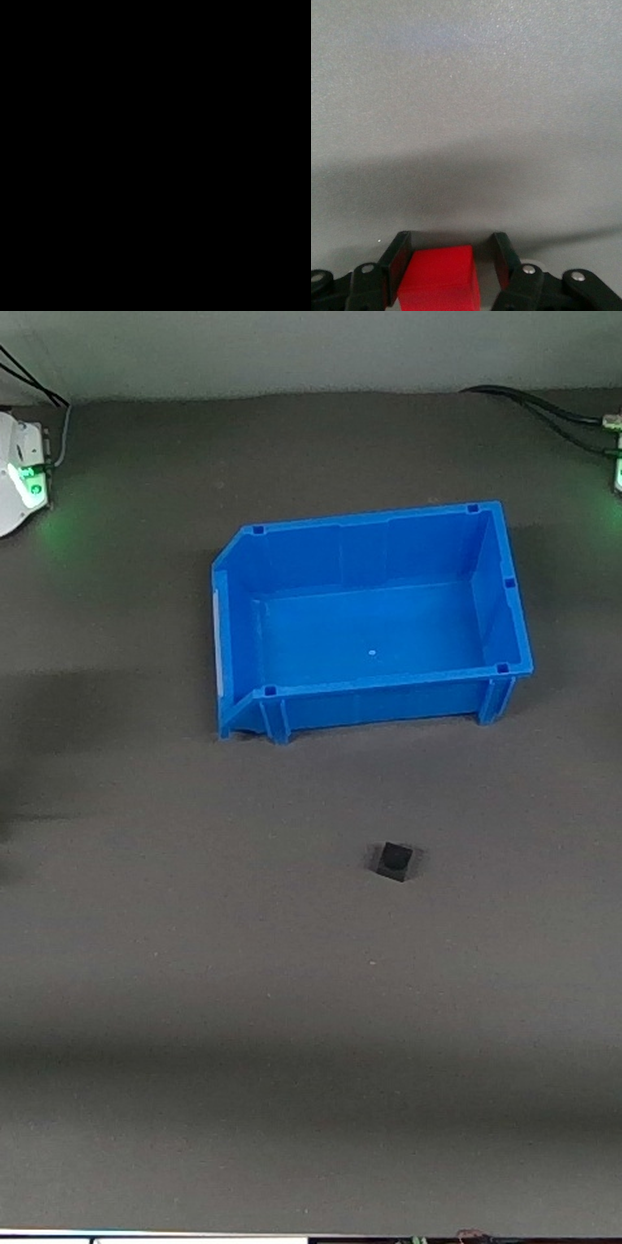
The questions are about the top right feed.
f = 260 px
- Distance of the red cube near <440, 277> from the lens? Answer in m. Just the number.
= 0.123
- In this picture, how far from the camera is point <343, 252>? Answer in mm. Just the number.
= 151
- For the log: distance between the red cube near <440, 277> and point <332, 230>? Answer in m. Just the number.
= 0.071
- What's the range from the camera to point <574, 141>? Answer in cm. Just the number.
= 14.0
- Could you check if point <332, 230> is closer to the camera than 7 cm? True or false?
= False
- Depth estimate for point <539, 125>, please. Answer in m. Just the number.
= 0.139
